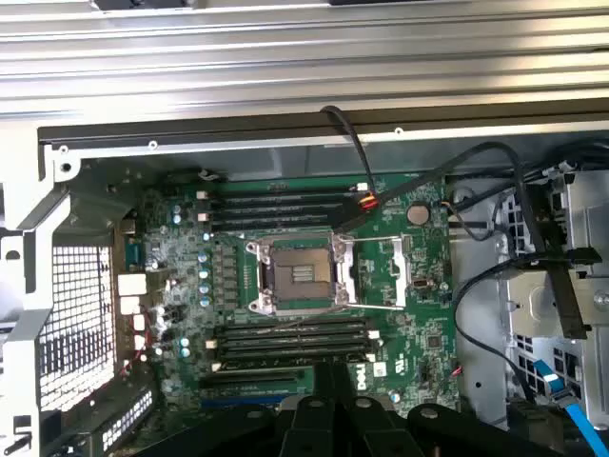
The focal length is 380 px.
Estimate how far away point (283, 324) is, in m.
0.353
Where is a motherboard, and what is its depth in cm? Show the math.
Pixel: (265, 294)
Opposite edges: (149, 300), (451, 293)
Apparent span = √((451 − 149)² + (300 − 293)²) = 302 px
Real span ≈ 28.6 cm
Depth = focal length × real span / apparent span = 380 × 28.6 / 302 = 36.0 cm
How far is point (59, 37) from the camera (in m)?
0.383
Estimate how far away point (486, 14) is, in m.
0.391
